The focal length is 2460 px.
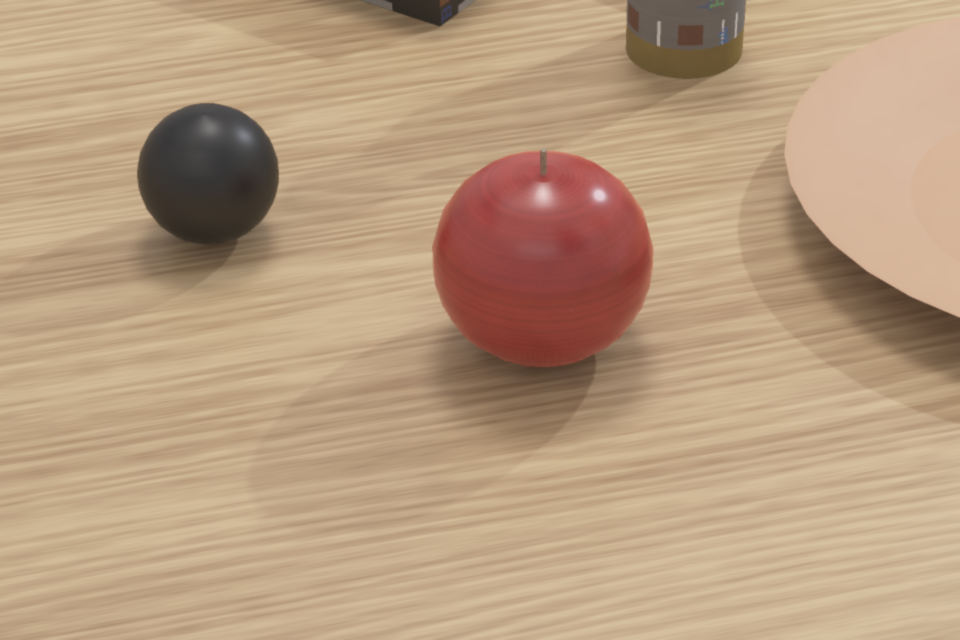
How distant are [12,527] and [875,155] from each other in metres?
0.40

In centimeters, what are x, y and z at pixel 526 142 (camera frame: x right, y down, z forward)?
(2.0, -7.6, 105.7)

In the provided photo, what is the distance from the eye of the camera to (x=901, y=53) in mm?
1075

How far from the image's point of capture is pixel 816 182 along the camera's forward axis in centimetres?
99.5

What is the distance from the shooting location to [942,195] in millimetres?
1015

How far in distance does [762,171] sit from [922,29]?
0.11 metres

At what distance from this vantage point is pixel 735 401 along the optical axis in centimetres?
91.4

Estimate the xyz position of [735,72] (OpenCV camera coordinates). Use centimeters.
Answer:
(11.4, -11.1, 110.2)

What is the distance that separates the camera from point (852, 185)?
3.298 feet

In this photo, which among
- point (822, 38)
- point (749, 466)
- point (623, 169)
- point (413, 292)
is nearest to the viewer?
point (749, 466)

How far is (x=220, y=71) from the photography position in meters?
1.11

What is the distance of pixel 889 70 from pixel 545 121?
15.1 centimetres

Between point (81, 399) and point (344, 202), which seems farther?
point (344, 202)

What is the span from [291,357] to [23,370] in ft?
0.33

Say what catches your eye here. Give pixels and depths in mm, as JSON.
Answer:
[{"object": "ball", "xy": [208, 173], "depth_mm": 959}]

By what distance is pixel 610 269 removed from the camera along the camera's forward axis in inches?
35.00

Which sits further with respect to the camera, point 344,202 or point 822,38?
point 822,38

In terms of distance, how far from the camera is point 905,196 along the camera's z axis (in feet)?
3.32
